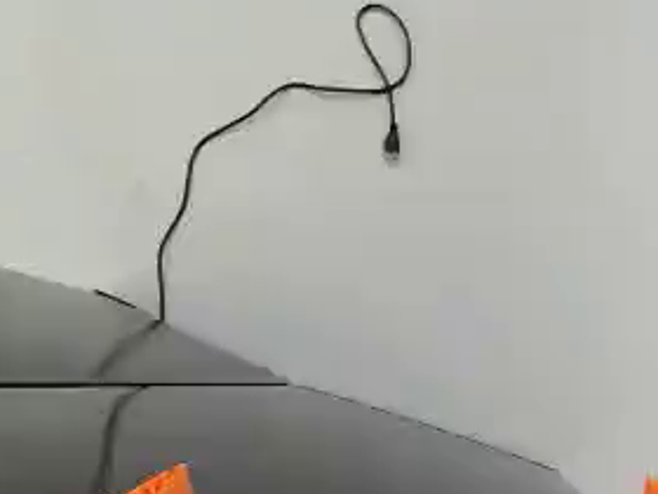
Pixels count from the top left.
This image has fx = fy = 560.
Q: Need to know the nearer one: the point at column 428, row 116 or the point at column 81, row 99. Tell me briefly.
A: The point at column 428, row 116.
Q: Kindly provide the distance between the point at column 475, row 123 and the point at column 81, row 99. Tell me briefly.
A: roughly 74.9cm
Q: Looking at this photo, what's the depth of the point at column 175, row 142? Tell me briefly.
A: Approximately 116.7cm.
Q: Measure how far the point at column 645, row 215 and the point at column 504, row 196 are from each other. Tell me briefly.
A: 24.5cm
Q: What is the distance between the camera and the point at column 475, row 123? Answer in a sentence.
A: It's 104.3cm away.
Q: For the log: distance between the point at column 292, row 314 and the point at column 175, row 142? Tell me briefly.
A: About 39.6cm.
